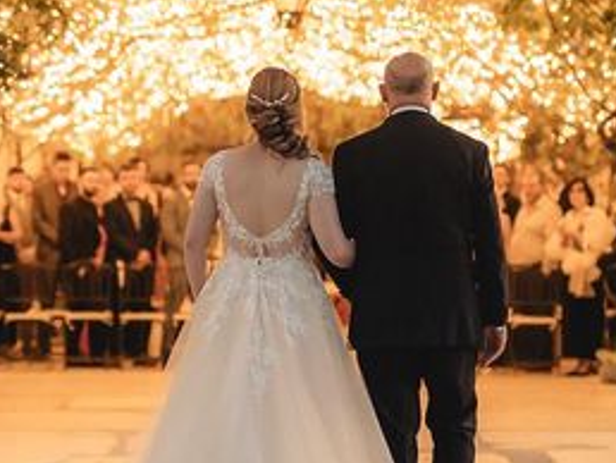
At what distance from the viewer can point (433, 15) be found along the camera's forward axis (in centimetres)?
1981

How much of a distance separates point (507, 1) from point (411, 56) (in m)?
9.11

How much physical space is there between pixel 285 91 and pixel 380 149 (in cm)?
48

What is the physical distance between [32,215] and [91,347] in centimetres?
158

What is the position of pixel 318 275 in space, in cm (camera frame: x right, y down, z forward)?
(4, 16, 856)

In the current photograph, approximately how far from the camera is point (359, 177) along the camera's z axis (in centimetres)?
863

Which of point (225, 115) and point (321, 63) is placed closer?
point (321, 63)

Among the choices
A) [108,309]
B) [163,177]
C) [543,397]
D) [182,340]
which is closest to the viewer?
[182,340]

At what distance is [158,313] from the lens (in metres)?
22.7

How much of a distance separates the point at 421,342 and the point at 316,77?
1501 centimetres

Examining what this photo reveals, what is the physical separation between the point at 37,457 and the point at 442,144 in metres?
5.90

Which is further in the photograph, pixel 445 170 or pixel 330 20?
pixel 330 20

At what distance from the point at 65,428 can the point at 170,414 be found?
773cm

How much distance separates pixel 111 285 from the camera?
2254cm

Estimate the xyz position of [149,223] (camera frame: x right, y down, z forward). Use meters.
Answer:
(-1.49, -0.08, 22.76)

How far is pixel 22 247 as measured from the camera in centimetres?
2323

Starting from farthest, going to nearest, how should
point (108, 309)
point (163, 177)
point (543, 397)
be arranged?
point (163, 177) > point (108, 309) > point (543, 397)

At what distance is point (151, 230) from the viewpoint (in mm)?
22697

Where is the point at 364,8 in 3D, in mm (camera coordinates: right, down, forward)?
(464, -1846, 20068)

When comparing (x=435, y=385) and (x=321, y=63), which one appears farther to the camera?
(x=321, y=63)

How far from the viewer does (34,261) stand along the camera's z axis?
76.2ft

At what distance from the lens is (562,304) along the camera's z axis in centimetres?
2202

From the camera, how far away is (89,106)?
22.5 meters
